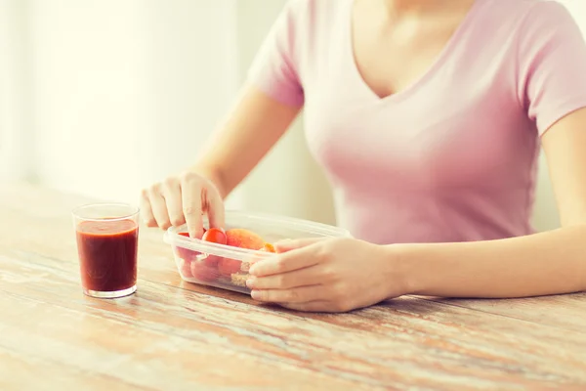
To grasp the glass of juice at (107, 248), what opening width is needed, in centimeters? around 6.3 centimeters
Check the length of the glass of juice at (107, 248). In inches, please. around 3.9 inches
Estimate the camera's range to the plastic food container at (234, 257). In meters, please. around 1.246 meters
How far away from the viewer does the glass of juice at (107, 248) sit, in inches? around 49.2 inches
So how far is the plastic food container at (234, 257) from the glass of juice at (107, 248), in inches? around 5.1 inches
